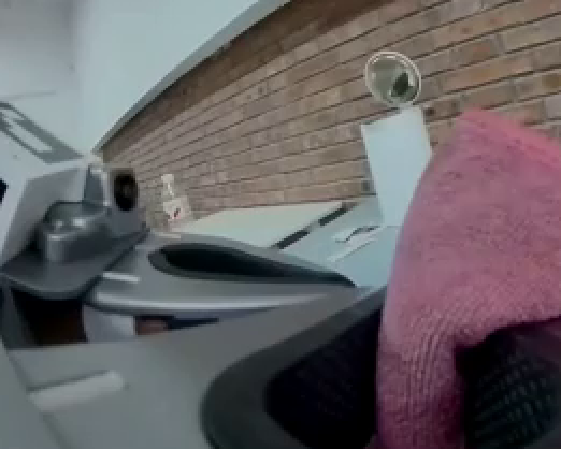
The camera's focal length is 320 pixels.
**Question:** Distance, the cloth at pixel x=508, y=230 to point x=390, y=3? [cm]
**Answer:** Approximately 85.1 centimetres.

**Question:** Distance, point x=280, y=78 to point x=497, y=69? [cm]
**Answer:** Approximately 74.7 centimetres.

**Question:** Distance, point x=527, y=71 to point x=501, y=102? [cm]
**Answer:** Approximately 9.2 centimetres.

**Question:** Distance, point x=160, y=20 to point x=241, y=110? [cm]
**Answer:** Approximately 62.4 centimetres.

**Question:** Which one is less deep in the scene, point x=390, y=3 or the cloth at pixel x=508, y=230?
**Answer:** The cloth at pixel x=508, y=230 is nearer the lens.

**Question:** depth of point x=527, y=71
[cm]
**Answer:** I'd say 49.0 centimetres.

